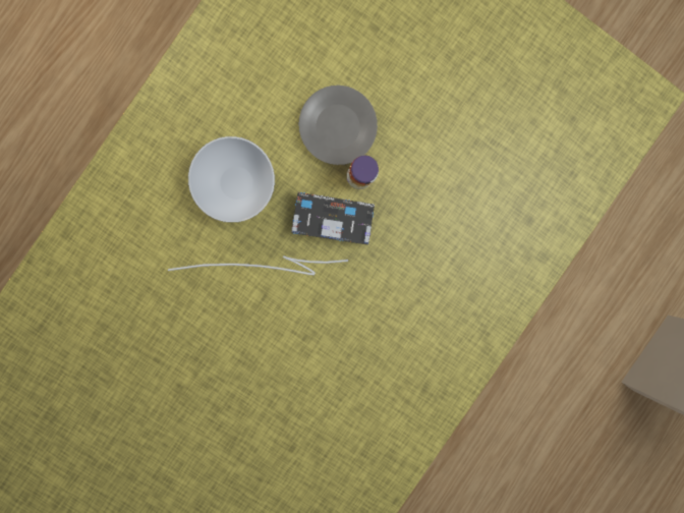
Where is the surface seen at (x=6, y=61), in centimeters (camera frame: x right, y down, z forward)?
(-122.3, -71.1, 162.7)

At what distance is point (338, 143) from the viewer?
105.9 cm

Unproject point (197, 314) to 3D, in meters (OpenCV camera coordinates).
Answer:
(-0.342, 0.136, 1.061)

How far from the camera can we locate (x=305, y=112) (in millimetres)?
1039

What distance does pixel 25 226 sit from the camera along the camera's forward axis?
165.6 centimetres

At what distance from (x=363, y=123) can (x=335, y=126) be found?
68 millimetres

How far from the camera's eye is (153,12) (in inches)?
64.93

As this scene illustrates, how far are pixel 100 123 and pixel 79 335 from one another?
95.2cm

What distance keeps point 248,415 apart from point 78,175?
1171mm

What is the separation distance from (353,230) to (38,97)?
1.395 meters

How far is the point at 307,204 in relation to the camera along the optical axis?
102.4cm

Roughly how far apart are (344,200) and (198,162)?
0.337 metres

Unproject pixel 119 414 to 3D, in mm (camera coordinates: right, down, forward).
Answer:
(-528, 375, 1061)

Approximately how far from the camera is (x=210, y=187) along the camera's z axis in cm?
103.7

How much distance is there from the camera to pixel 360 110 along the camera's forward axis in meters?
1.053

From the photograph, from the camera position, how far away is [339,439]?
1093mm

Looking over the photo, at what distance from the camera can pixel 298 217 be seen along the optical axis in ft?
3.360

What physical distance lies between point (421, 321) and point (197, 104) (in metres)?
0.739
